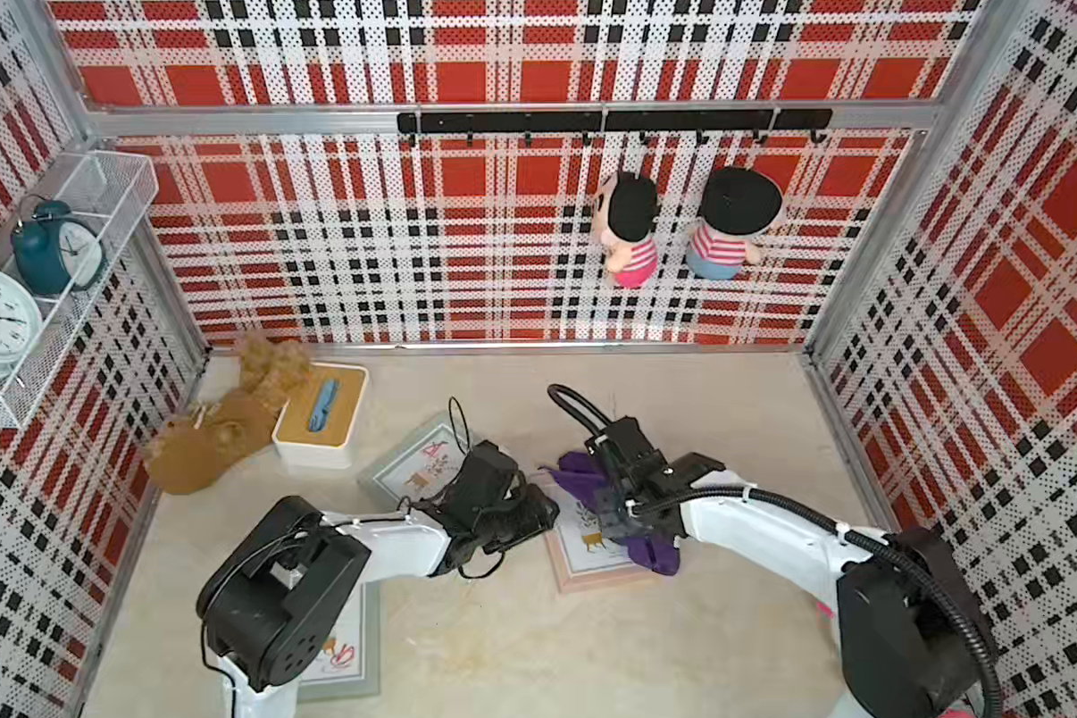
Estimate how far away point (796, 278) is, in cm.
116.8
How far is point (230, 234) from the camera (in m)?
1.089
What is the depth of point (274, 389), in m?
1.068
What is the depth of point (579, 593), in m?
0.914
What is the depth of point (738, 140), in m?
0.971
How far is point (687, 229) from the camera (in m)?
1.087
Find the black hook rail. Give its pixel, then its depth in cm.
(757, 120), 90.1 cm
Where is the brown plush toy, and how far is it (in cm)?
(195, 446), 99.0 cm
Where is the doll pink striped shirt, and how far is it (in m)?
(626, 206), 0.959 m
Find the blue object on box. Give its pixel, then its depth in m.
(329, 388), 1.125 m
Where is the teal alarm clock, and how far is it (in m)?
(55, 253), 0.722 m
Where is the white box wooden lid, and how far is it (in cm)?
(293, 441), 105.3 cm
